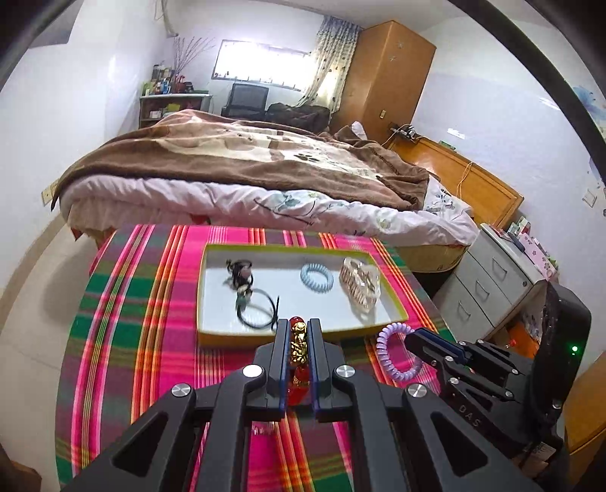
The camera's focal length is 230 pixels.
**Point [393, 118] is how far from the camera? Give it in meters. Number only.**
1.85

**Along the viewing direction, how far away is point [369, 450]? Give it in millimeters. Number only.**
41

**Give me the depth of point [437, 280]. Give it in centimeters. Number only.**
117

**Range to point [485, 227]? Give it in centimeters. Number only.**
83

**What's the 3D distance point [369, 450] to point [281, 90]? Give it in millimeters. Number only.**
3011

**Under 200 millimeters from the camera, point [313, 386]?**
Yes.

